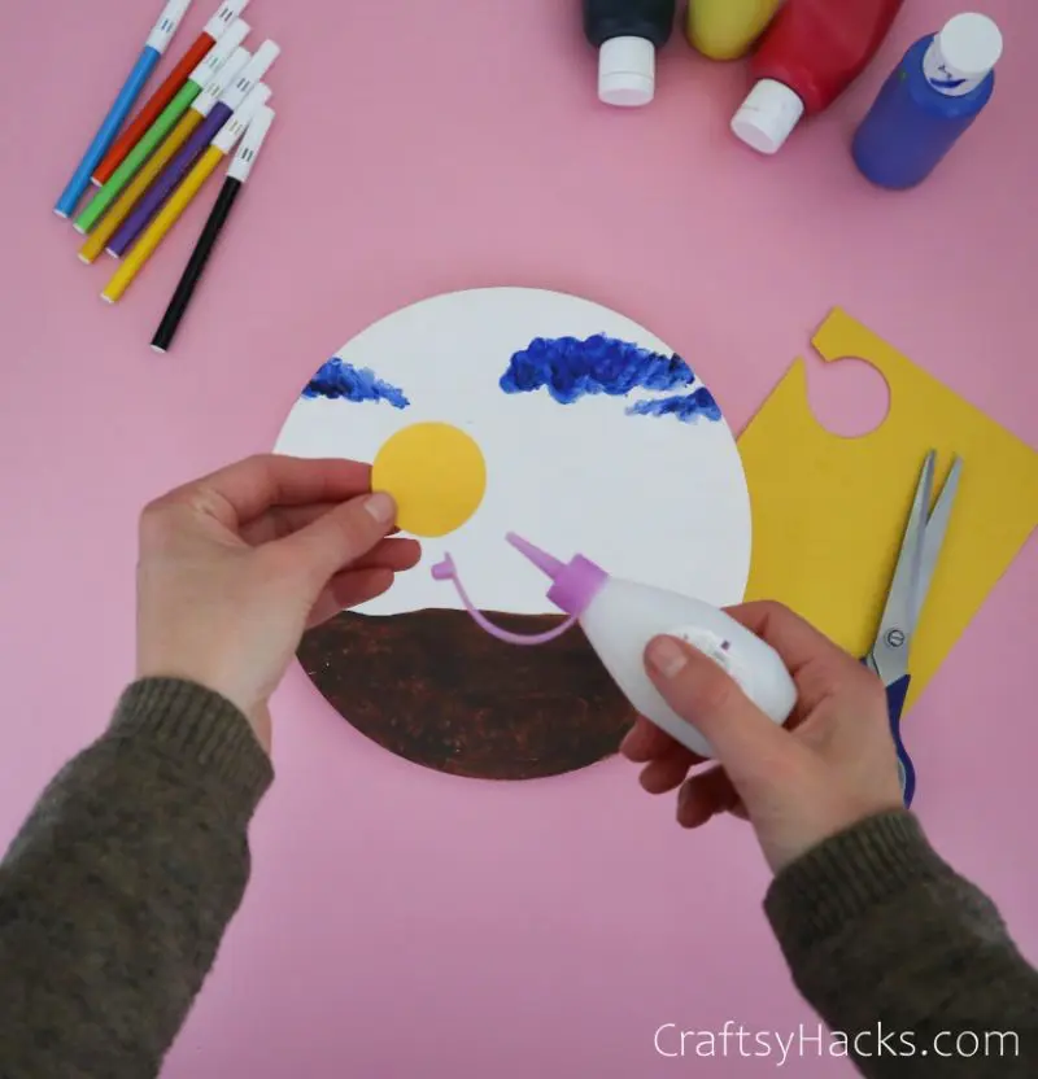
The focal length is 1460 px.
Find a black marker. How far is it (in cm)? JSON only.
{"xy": [214, 227], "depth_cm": 77.3}
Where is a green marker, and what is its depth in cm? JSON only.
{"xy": [161, 126], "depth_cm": 77.3}
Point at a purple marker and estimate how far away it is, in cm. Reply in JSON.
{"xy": [193, 148], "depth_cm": 77.6}
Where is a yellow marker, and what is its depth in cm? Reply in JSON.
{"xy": [184, 195], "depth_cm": 77.5}
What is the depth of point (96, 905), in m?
0.54
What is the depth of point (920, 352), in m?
0.78
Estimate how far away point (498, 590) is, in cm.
73.5
